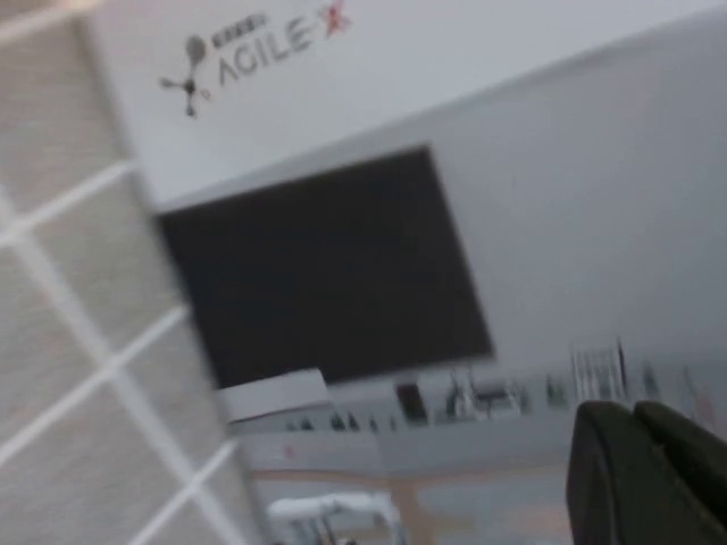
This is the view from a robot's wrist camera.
Prompt: How far away from the viewer does the point at 679,526 sit? Use cm.
Response: 7.5 centimetres

Prompt: What's the camera's distance to the point at 610,512? Use cm.
Response: 8.0 centimetres

Prompt: how far between the point at 610,512 and the point at 718,497
Use cm.
Response: 1.6 centimetres

